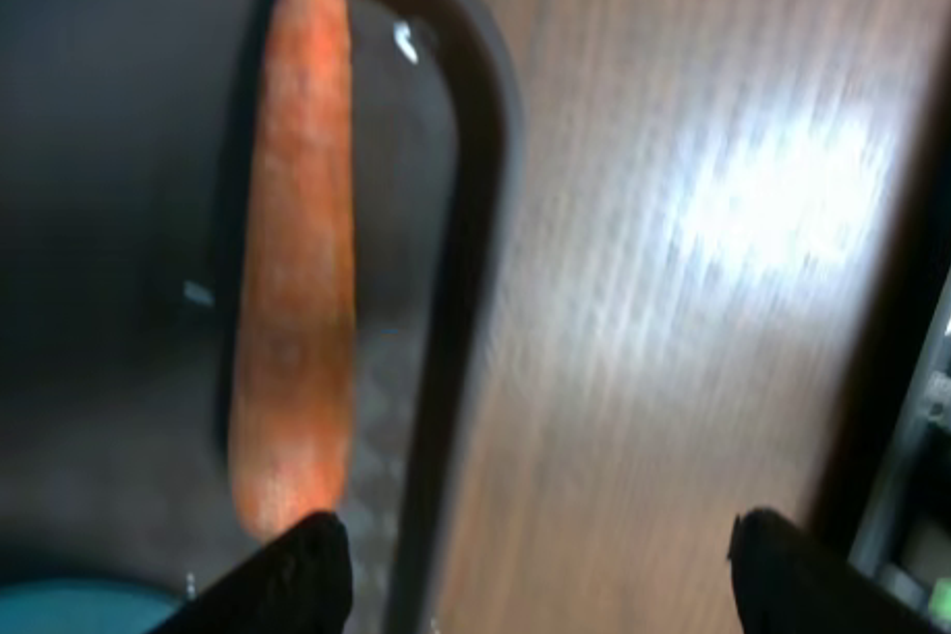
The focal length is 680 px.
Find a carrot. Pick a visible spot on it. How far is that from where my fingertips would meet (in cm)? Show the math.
Where the fingertips would meet: pixel (528, 544), depth ≈ 9.5 cm
Carrot: pixel (297, 286), depth ≈ 14.0 cm
Forward = object depth - fingertip depth = 14.0 - 9.5 = 4.5 cm
Right of the fingertips ≈ -4.9 cm
Down from the fingertips ≈ -3.8 cm
Distance = √(forward² + right² + down²) = √(4.5² + (-4.9)² + (-3.8)²) = 7.7 cm
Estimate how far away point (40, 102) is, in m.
0.145
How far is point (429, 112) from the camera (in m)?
0.158
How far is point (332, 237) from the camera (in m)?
0.142
